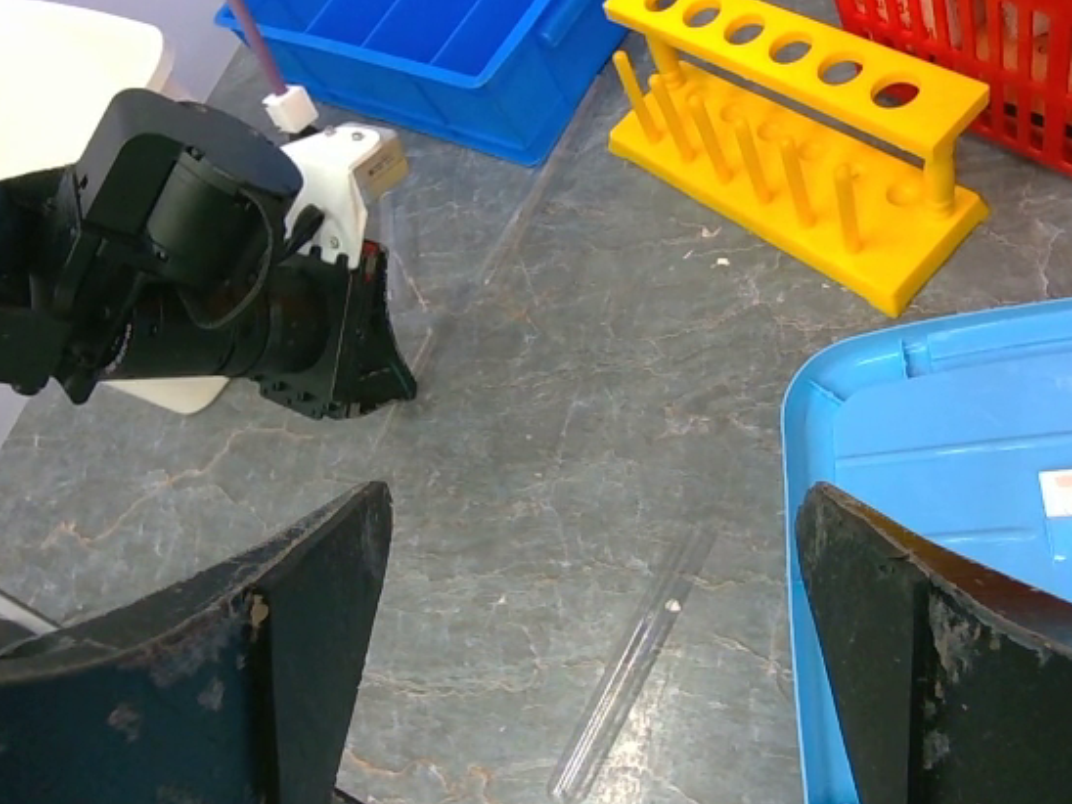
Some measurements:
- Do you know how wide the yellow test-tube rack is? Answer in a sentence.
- A gripper closing on the yellow test-tube rack needs an opening of about 11.3cm.
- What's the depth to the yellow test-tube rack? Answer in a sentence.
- Relative to the camera, the yellow test-tube rack sits at a depth of 41.5cm.
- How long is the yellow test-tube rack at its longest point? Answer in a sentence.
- The longest side of the yellow test-tube rack is approximately 22.1cm.
